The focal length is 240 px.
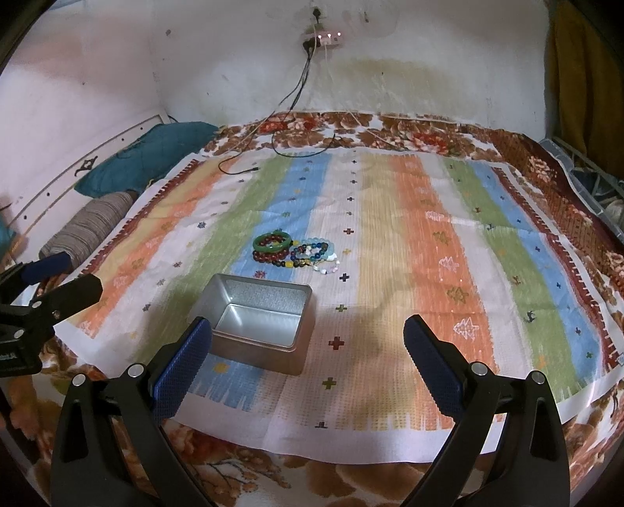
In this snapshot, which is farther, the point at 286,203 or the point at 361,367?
the point at 286,203

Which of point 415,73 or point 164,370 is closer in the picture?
point 164,370

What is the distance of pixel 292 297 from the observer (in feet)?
1.023

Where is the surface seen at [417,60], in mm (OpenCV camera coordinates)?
(453, -826, 711)

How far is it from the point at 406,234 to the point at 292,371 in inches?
12.78

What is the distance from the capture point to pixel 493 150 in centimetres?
71.3

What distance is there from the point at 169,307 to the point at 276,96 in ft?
3.401

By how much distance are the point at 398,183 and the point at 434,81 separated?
2.190 feet

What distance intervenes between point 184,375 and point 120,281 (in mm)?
489

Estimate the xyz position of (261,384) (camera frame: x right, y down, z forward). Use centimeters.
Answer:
(-6.0, 15.7, 25.5)

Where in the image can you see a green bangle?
(272, 241)

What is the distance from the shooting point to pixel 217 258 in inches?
17.22

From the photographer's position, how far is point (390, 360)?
263 mm

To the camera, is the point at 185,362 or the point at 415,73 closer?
the point at 185,362

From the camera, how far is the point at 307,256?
0.420 m

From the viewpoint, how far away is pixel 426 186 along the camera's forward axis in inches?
23.07

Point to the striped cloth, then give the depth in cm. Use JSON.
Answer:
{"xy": [390, 241], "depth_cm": 42.9}

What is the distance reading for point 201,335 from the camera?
3.81 inches

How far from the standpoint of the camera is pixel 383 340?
28.7cm
